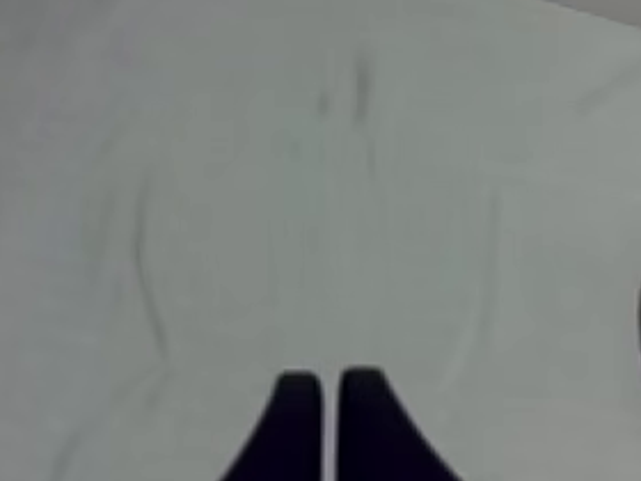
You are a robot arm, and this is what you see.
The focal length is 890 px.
- What is the distance between the camera and pixel <539, 117>?
A) 0.538 m
B) 1.175 m
- A
- Please report the distance between the lens and pixel <351, 321>.
A) 1.069 m
B) 0.386 m
C) 1.780 m
D) 0.642 m
- B
- Report the point-to-point distance between pixel <351, 321> and pixel <275, 35>.
A) 0.223 m
B) 0.419 m
- A
- what depth is pixel <275, 35> at
A) 0.757 m
B) 1.072 m
C) 0.535 m
D) 0.378 m
- C
- What depth does the camera see pixel <580, 287> at?
A) 0.112 m
B) 0.176 m
C) 0.275 m
D) 0.431 m
- D
- How much distance separates the camera from pixel <252, 408>?
A) 0.154 m
B) 0.339 m
- B
- pixel <536, 310> further than 1 m from cam
A) No
B) Yes
- A
- Based on this photo, what's the distance between pixel <536, 310> and pixel <252, 408>?
A) 0.224 m
B) 0.152 m
- B
